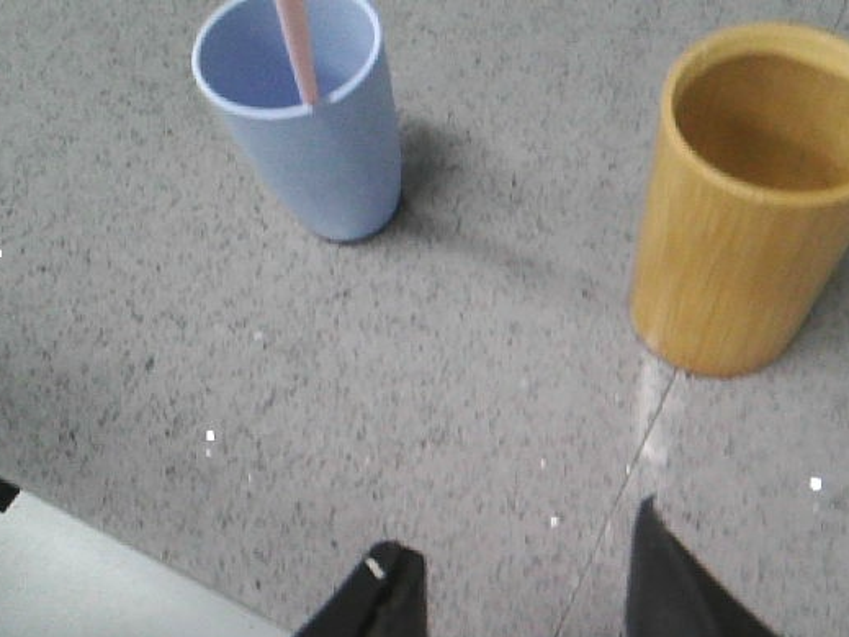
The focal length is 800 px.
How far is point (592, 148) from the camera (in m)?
0.44
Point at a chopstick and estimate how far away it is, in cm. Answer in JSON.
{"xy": [295, 46], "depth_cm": 25.9}
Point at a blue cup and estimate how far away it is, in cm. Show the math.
Location: (303, 123)
Endpoints: (230, 131), (393, 104)
Size in the image = sqrt((393 - 230)^2 + (131 - 104)^2) = 165 px
True size: about 6.9 cm
Distance = focal length * true size / size in the image = 800 * 6.9 / 165 = 33.5 cm
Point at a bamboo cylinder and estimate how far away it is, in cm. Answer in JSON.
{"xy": [766, 195], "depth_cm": 25.6}
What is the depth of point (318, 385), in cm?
38.2
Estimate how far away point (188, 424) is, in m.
0.38
